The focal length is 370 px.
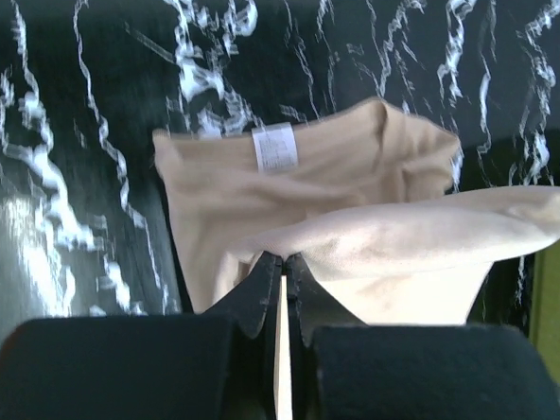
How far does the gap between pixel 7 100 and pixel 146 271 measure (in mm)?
123

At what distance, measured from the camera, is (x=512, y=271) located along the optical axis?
1.354ft

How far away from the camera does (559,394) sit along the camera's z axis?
1.725 feet

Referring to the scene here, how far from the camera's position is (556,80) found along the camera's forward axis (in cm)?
37.0

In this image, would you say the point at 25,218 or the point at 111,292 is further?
the point at 111,292

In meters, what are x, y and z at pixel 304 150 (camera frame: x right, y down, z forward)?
(0.018, -0.043, 0.267)

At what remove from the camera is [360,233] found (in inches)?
6.79

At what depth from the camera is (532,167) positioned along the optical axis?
0.385 meters

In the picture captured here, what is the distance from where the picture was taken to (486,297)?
1.323 ft

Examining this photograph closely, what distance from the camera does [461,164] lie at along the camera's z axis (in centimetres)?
34.0

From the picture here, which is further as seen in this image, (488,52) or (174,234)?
(488,52)

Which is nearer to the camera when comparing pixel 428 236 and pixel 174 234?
pixel 428 236

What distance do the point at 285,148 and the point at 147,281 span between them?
5.13 inches

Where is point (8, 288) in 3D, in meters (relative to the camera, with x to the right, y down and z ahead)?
(-0.158, 0.045, 0.217)

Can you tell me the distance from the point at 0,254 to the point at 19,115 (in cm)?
7.9

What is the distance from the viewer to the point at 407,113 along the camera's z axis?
0.993 ft

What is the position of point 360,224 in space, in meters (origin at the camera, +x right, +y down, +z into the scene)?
(0.038, 0.007, 0.173)

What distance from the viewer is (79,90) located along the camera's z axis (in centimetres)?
20.8

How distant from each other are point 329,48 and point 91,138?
170mm

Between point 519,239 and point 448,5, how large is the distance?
210 millimetres

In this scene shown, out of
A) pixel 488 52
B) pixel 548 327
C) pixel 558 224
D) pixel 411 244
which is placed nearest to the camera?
pixel 411 244

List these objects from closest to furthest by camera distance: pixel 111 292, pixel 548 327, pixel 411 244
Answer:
pixel 411 244 → pixel 111 292 → pixel 548 327

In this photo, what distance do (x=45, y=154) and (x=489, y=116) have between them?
1.186 ft
